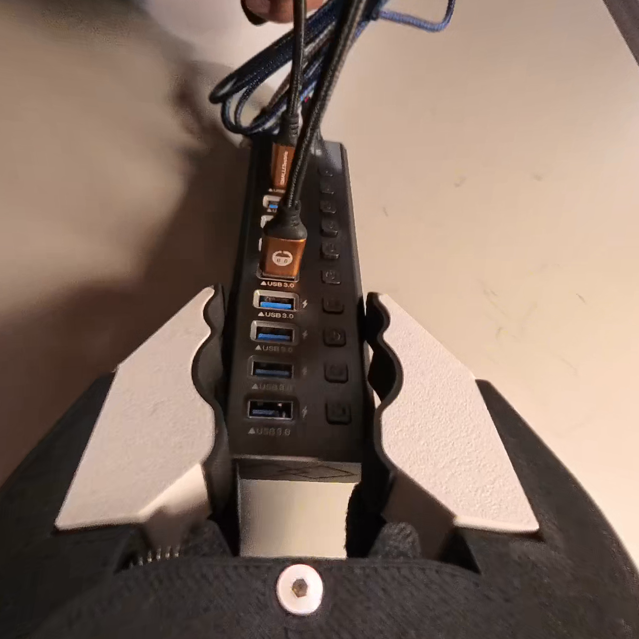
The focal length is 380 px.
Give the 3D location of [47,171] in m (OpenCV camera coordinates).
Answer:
(-0.145, -0.078, 0.196)

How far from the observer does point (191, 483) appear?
0.219 feet

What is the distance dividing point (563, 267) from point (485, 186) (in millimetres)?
73

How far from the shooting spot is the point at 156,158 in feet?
0.706

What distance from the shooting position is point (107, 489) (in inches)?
2.52

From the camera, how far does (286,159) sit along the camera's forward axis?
16.0 centimetres

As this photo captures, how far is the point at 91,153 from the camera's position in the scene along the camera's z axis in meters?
0.207

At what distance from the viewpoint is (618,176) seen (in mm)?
302

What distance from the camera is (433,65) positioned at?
0.991 ft

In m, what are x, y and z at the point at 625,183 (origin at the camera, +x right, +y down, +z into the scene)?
(0.226, -0.101, 0.301)

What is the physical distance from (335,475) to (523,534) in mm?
76

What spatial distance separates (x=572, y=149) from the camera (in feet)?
0.988

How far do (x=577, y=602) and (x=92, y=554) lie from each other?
70 millimetres

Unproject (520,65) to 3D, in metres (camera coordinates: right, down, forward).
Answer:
(0.162, -0.206, 0.327)

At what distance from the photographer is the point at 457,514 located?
65mm

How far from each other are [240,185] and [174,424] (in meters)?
0.176
